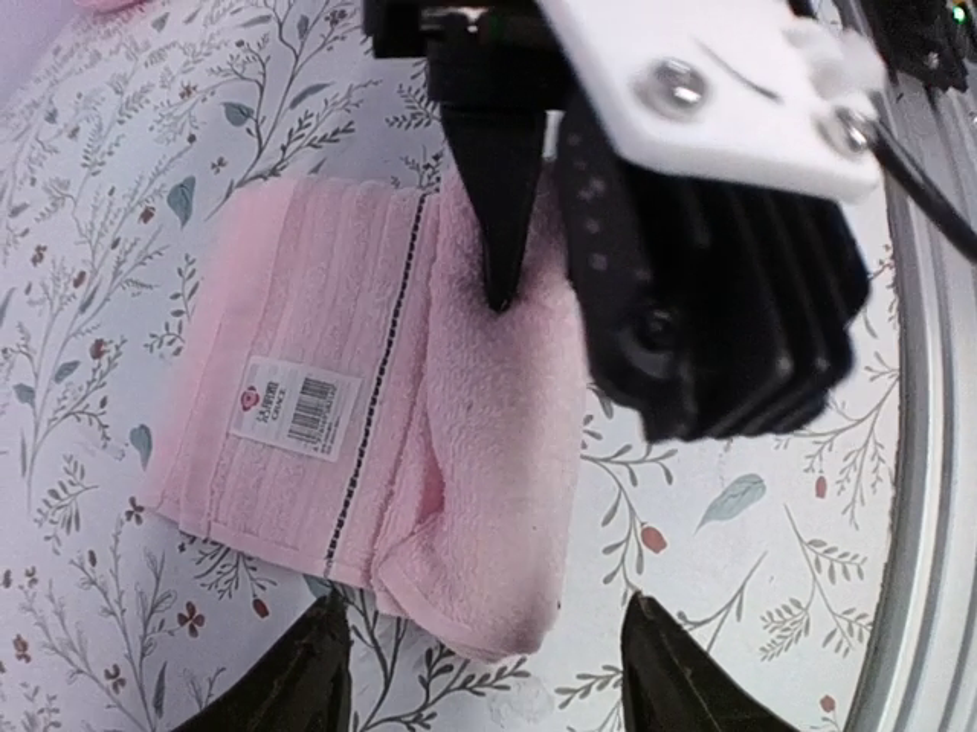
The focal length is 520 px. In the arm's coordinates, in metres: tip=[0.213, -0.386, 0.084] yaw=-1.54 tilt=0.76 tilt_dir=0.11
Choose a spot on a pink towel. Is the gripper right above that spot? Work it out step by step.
Pink towel: at (402, 465)
Where the gripper would land: (496, 595)
Offset right in the image ≈ -0.035 m
Offset up in the image ≈ 0.039 m
Image right, in the arm's axes = (cos(yaw), sin(yaw)) = (cos(-1.54), sin(-1.54)) = (0.031, -1.000)
Image up, in the arm's axes = (-sin(yaw), cos(yaw)) = (1.000, 0.031)
Move = offset right * image right + offset up * image up = -0.035 * (0.031, -1.000) + 0.039 * (1.000, 0.031) = (0.038, 0.036) m
New position = tip + move = (0.213, -0.386) + (0.038, 0.036) = (0.251, -0.350) m
Length of the move = sqrt(0.038^2 + 0.036^2) = 0.052 m
Lined up (within 0.02 m)? 0.052 >= 0.02, so no
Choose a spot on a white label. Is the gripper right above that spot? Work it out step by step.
White label: at (293, 407)
Where the gripper would land: (496, 595)
Offset right in the image ≈ -0.081 m
Offset up in the image ≈ 0.062 m
Image right, in the arm's axes = (cos(yaw), sin(yaw)) = (cos(-1.54), sin(-1.54)) = (0.031, -1.000)
Image up, in the arm's axes = (-sin(yaw), cos(yaw)) = (1.000, 0.031)
Move = offset right * image right + offset up * image up = -0.081 * (0.031, -1.000) + 0.062 * (1.000, 0.031) = (0.059, 0.083) m
New position = tip + move = (0.213, -0.386) + (0.059, 0.083) = (0.272, -0.303) m
Length of the move = sqrt(0.059^2 + 0.083^2) = 0.102 m
Lined up (within 0.02 m)? 0.102 >= 0.02, so no
